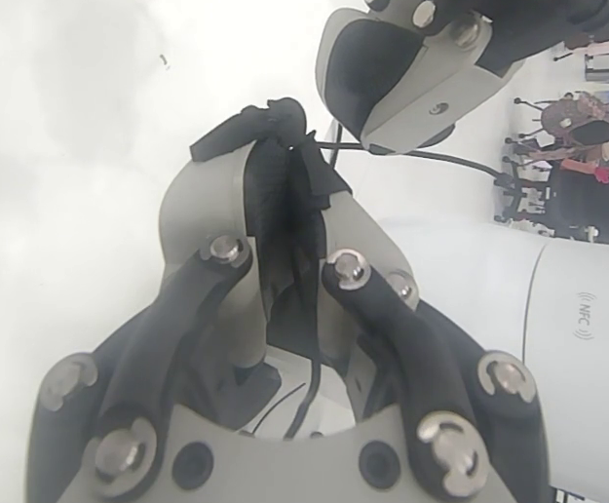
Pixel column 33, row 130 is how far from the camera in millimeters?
245mm.
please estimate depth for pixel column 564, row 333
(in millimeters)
369mm.
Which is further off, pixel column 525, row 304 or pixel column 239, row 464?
Pixel column 525, row 304.
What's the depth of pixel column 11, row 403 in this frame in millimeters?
280mm.
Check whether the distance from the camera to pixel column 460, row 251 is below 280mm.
No.
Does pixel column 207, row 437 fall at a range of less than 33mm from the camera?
No.
